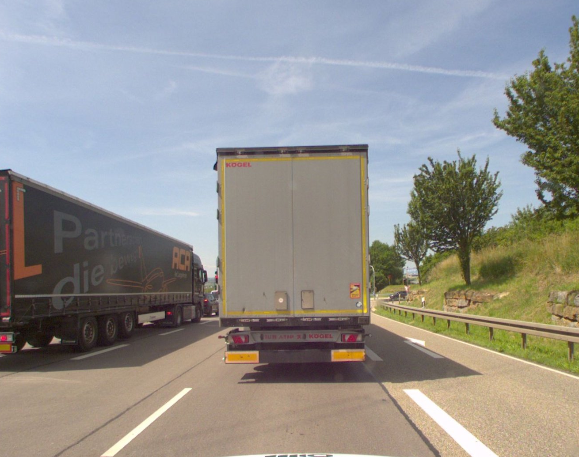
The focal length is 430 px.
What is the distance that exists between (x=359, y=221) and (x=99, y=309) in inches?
329

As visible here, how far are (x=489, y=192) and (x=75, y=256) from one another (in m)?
19.2

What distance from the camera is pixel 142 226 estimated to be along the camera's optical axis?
1546 cm

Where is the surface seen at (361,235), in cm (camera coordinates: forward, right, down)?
(723, 120, 14)

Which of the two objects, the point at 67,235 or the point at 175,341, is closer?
the point at 67,235

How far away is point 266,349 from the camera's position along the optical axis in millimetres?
8013

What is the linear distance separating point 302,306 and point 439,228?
56.5 ft

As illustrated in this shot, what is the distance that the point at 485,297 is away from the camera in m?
20.2

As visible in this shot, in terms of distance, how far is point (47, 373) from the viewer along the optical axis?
8.17 meters

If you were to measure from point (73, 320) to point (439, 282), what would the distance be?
2629cm

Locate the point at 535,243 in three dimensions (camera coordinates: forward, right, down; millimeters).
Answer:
(20850, 11899, 810)

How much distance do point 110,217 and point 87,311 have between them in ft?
9.94

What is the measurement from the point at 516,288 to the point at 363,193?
15314 mm

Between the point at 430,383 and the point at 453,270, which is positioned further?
the point at 453,270

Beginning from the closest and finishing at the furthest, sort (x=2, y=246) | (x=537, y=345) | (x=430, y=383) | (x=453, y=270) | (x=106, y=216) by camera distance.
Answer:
(x=430, y=383)
(x=2, y=246)
(x=537, y=345)
(x=106, y=216)
(x=453, y=270)

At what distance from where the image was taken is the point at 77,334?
10661mm

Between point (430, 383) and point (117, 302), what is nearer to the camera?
point (430, 383)

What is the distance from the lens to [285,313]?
23.2 ft

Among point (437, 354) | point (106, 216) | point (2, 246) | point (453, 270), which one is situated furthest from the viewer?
point (453, 270)

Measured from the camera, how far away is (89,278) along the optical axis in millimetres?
11498

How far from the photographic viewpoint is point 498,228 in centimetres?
3052

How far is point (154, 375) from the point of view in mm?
7862

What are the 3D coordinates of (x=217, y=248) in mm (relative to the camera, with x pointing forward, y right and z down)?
(7174, -1209, 352)
